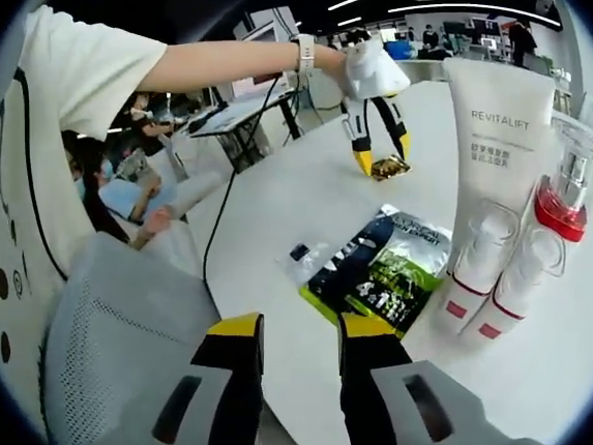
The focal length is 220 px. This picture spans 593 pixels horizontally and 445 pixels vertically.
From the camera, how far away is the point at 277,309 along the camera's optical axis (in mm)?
221

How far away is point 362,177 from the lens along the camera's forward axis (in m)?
0.344

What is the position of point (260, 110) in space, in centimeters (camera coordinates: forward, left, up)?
(52.4, 9.8, 29.9)

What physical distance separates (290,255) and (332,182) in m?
0.157

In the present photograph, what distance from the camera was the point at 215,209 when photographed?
1.467 ft

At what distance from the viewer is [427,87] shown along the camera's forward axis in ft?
2.245

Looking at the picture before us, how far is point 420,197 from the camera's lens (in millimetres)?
264

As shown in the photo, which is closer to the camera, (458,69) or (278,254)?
(458,69)

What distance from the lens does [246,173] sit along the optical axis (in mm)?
529

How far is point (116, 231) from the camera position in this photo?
0.551 meters

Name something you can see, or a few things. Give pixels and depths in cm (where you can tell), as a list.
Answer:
- gold packet (389,169): 33.5 cm
- tall white tube printed REVITALIFT (497,145)
- worktop (285,207): 35.7 cm
- small clear sample packet (302,255)
- red collar (560,220)
- flat dark-and-green sachet (383,269): 20.7 cm

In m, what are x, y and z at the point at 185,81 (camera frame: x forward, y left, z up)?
(0.210, 0.142, 0.178)

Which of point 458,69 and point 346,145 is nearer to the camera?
point 458,69

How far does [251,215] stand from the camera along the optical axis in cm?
37.7

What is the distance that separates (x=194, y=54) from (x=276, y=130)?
72.37 inches

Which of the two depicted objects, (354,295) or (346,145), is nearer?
(354,295)

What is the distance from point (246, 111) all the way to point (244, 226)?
1.194 feet

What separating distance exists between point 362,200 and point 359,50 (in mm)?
205
